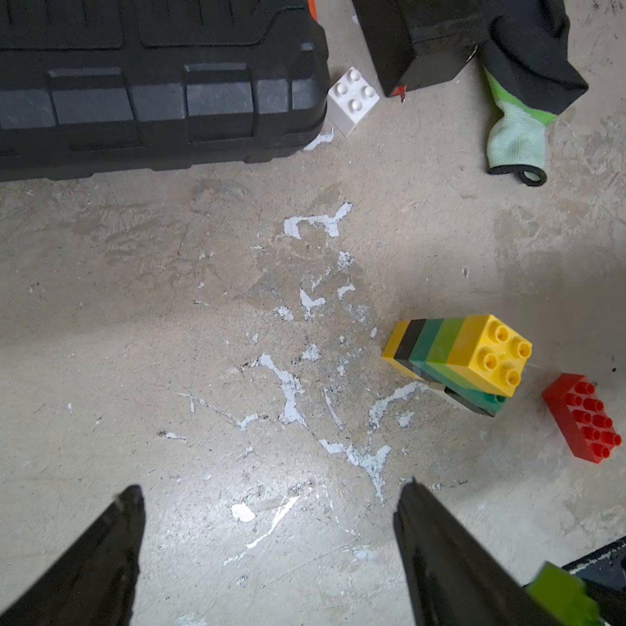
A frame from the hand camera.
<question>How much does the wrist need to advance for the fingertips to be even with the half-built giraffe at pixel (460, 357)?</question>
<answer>About 10.1 cm</answer>
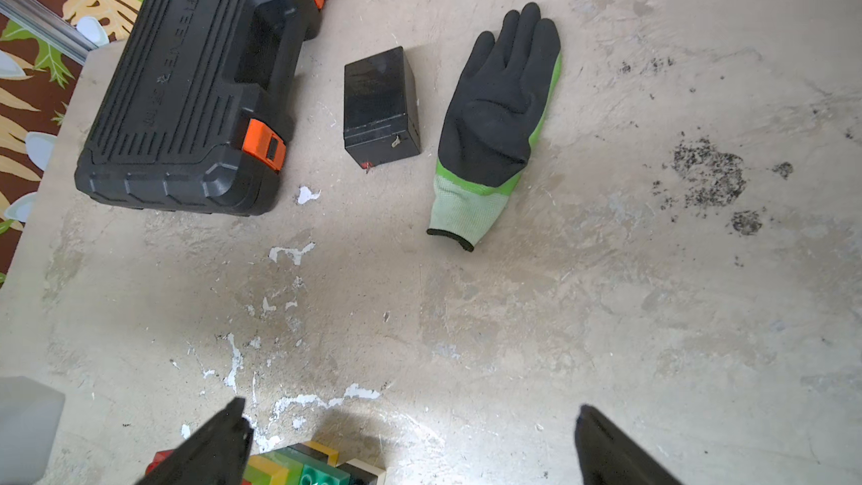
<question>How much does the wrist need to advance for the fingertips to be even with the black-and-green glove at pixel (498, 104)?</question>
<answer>About 28.8 cm</answer>
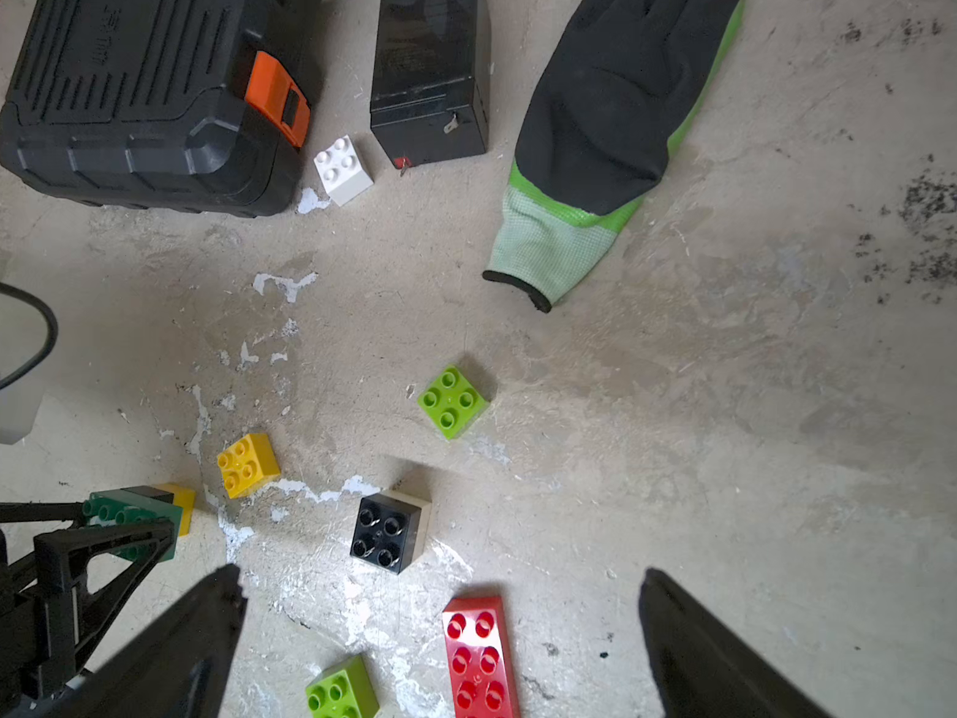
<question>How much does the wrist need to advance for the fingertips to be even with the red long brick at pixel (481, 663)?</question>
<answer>About 6.9 cm</answer>
